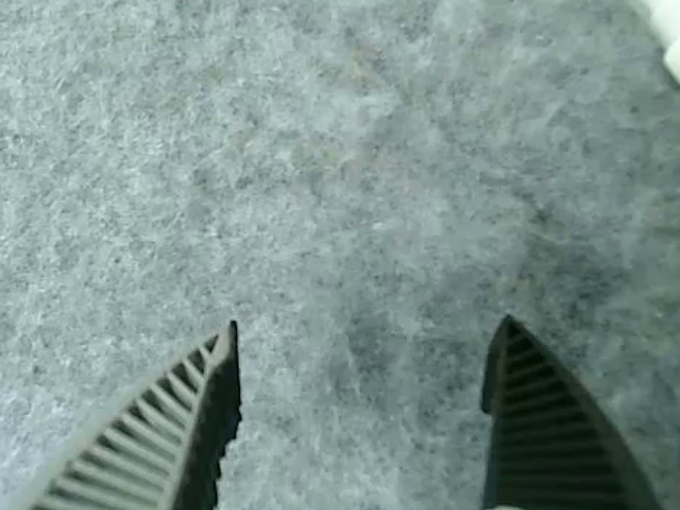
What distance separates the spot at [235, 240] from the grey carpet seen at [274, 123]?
31 millimetres
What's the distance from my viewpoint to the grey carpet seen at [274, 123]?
162 millimetres
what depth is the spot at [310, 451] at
147 millimetres
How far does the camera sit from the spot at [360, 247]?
152 millimetres
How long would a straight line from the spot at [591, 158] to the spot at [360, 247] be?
53 millimetres
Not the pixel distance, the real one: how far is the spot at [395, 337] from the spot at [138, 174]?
81 millimetres
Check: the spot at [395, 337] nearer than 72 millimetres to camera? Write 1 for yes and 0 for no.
0
